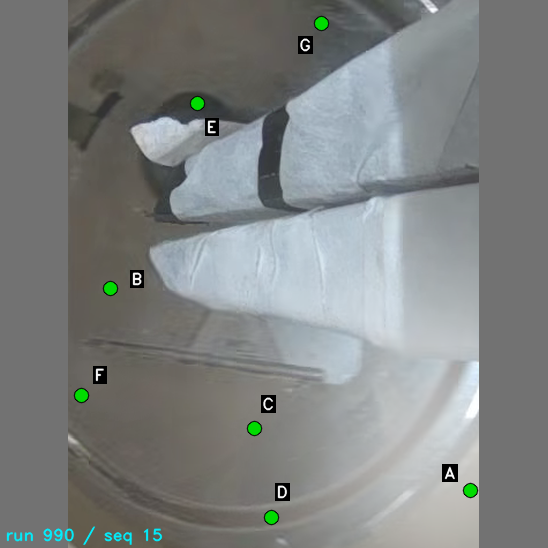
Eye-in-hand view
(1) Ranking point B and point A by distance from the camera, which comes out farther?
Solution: Point B, by depth.
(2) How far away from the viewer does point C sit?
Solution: The camera is 28.8 cm from point C.
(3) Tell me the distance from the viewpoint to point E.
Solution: Looks like 29.2 cm.
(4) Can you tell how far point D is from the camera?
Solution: 28.4 cm.
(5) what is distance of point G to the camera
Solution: 26.9 cm.
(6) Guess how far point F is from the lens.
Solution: Roughly 32.3 cm from the viewpoint.
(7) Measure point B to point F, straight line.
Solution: approx 5.0 cm
